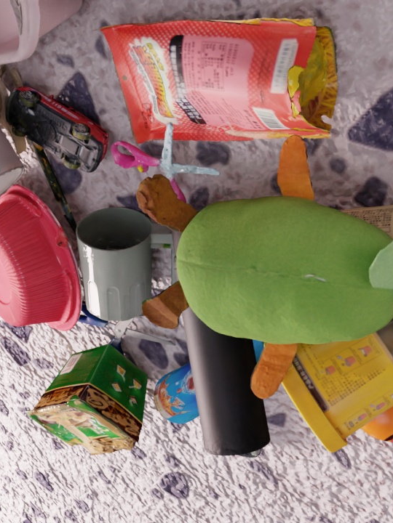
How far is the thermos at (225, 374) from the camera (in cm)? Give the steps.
Edge pixels: (191, 309), (217, 455)
Real size across the view ≈ 14.8 cm
Apparent size = √((217 - 191)² + (455 - 309)²) = 148 px
Focal length ≈ 670 px
Depth = focal length · real size / apparent size = 670 · 14.8 / 148 = 67.0 cm
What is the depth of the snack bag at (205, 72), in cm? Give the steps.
Edge pixels: (118, 80), (336, 75)
Real size across the view ≈ 19.1 cm
Apparent size = √((336 - 118)² + (80 - 75)²) = 218 px
Depth = focal length · real size / apparent size = 670 · 19.1 / 218 = 58.7 cm
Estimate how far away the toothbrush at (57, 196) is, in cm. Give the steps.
Edge pixels: (30, 141), (74, 236)
Real size across the view ≈ 12.4 cm
Apparent size = √((74 - 30)² + (236 - 141)²) = 105 px
Depth = focal length · real size / apparent size = 670 · 12.4 / 105 = 79.1 cm
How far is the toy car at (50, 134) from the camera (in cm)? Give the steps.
Edge pixels: (8, 98), (103, 158)
Real size across the view ≈ 12.0 cm
Apparent size = √((103 - 8)² + (158 - 98)²) = 112 px
Depth = focal length · real size / apparent size = 670 · 12.0 / 112 = 71.8 cm
